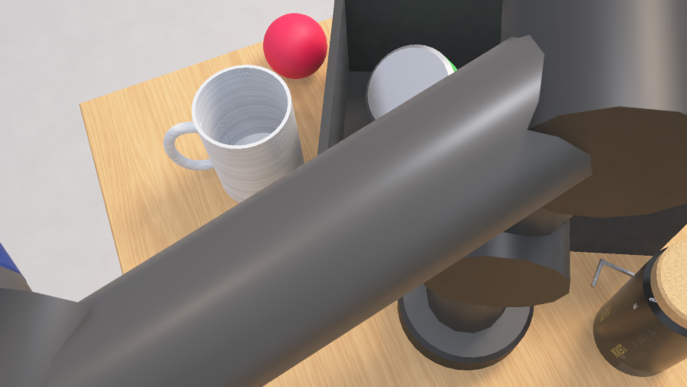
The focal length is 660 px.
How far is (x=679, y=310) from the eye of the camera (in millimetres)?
429

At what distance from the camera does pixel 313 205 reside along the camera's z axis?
0.239 m

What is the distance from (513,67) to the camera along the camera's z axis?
250 mm

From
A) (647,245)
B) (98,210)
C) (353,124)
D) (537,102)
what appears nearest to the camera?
(537,102)

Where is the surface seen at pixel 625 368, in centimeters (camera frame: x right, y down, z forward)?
(23.0, 14.3, 53.9)

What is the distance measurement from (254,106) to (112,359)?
0.427 metres

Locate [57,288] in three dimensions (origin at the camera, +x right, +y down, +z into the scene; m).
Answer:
(-0.600, 0.199, 1.384)

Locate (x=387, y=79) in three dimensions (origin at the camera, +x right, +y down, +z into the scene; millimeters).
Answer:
(39, -102, 588)

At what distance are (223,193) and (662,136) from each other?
47.5 centimetres

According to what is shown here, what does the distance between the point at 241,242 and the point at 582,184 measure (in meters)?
0.141

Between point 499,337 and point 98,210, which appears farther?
point 98,210

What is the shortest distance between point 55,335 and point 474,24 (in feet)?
1.633

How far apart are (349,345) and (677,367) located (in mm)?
276

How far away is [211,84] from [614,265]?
1.291ft

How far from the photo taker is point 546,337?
0.570 m

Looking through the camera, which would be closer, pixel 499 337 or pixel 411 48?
pixel 499 337

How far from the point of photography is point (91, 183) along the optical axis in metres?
1.494

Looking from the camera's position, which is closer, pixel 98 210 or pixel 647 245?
pixel 647 245

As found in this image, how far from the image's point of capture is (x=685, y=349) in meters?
0.462

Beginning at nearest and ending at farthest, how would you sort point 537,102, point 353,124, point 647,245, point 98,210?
1. point 537,102
2. point 647,245
3. point 353,124
4. point 98,210

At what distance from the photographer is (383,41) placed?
65.6cm

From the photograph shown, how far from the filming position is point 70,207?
146.9 centimetres

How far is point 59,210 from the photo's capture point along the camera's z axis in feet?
4.816
